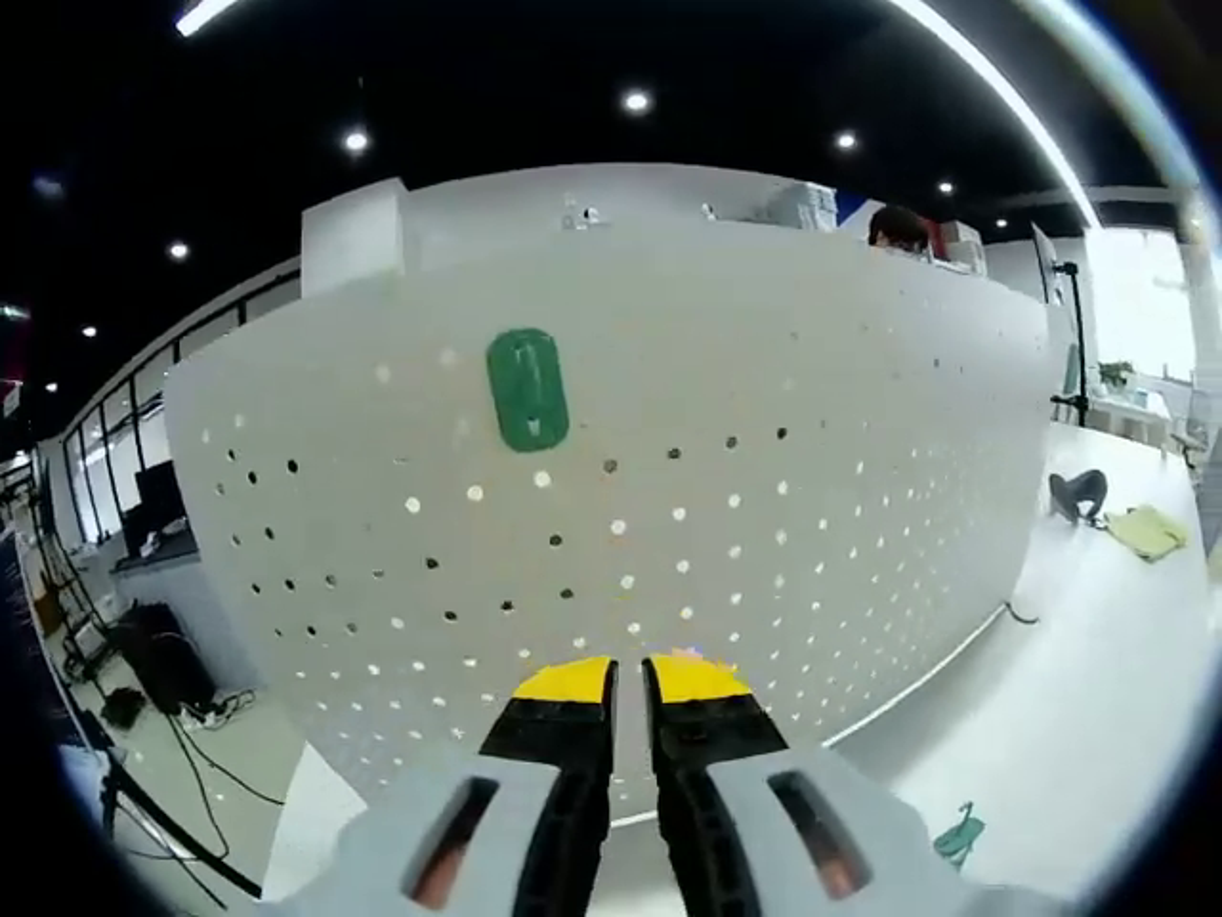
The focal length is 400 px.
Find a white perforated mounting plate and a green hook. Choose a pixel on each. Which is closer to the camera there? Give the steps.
White perforated mounting plate: pixel (802, 480), depth ≈ 17.9 cm
Green hook: pixel (526, 388), depth ≈ 14.1 cm
Compare the depths: 14.1 < 17.9
Closer to the camera: green hook
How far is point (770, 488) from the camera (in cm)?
17.5
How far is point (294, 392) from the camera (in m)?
0.12
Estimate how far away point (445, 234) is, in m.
2.09
